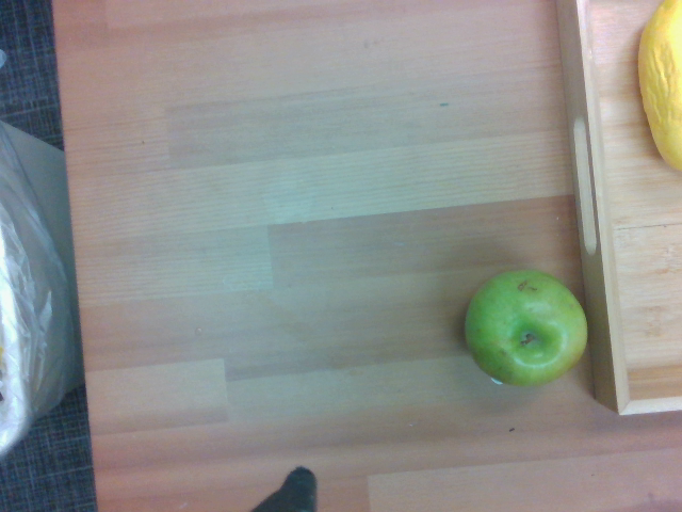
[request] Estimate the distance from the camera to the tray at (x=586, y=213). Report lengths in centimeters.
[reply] Approximately 42.0 cm.
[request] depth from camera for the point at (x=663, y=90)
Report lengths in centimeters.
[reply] Approximately 40.9 cm.
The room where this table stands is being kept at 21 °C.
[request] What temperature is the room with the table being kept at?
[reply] The room is being kept at 21 °C.
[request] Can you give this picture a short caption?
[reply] Fruit beside a tray on a wooden surface
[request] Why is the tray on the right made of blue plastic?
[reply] It isn't; it looks like light wood.
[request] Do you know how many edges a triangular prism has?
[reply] Nine
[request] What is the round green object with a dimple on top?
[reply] An apple
